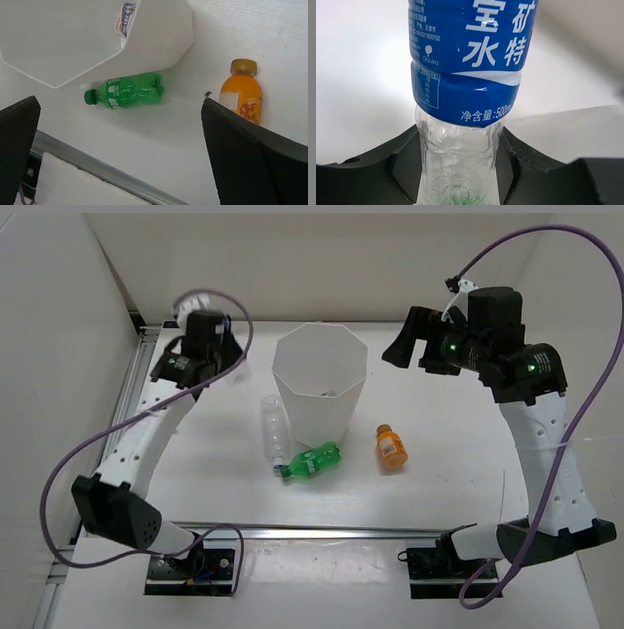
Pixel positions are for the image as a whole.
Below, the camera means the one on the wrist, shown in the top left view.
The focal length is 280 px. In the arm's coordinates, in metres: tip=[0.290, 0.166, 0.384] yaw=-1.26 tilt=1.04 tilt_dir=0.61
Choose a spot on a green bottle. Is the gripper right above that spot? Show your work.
Green bottle: at (125, 91)
Spot straight below the gripper: (224, 96)
Offset right in the image ~ -0.165 m
Offset up in the image ~ 0.008 m
Image right, in the arm's axes = (cos(yaw), sin(yaw)) = (cos(-1.26), sin(-1.26)) = (0.306, -0.952)
Image up, in the arm's axes = (-sin(yaw), cos(yaw)) = (0.952, 0.306)
Move = offset right * image right + offset up * image up = -0.165 * (0.306, -0.952) + 0.008 * (0.952, 0.306) = (-0.043, 0.160) m
Target = tip + move = (0.290, 0.166) + (-0.043, 0.160) = (0.247, 0.326) m
Distance to move = sqrt((-0.043)**2 + 0.160**2) = 0.166 m
Lined up (within 0.02 m)? 0.166 >= 0.02, so no
